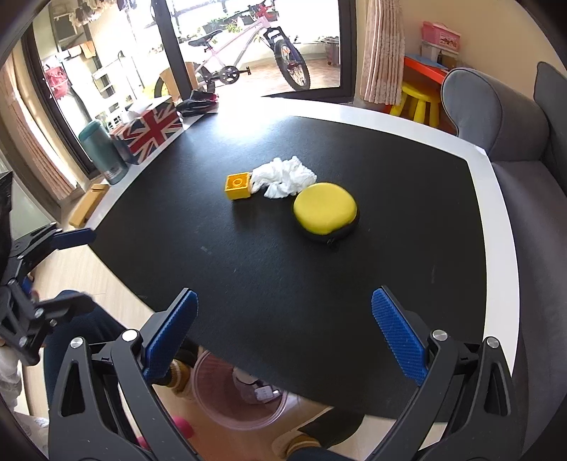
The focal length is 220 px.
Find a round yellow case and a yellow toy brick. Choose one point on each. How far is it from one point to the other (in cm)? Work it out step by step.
Round yellow case: at (324, 210), depth ≈ 23.7 cm
Yellow toy brick: at (239, 186), depth ≈ 28.9 cm
Offset in the image plane ≈ 11.2 cm
Depth offset = 28.9 − 23.7 = 5.2 cm
Distance = √(offset in the image plane² + depth offset²) = √(11.2² + 5.2²) = 12.3 cm
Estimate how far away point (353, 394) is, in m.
0.152
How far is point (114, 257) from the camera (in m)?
0.271
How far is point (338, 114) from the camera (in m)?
0.418
